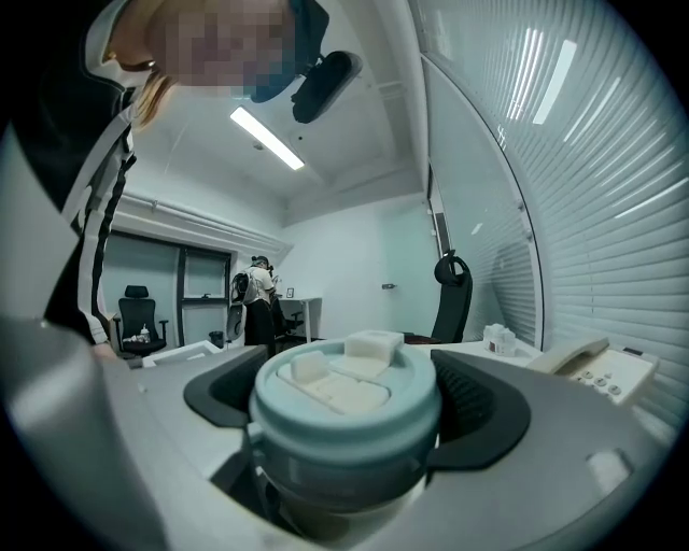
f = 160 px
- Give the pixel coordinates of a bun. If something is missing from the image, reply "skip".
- skip
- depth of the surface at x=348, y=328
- 272 cm
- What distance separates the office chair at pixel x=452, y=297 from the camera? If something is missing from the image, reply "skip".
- 74 cm
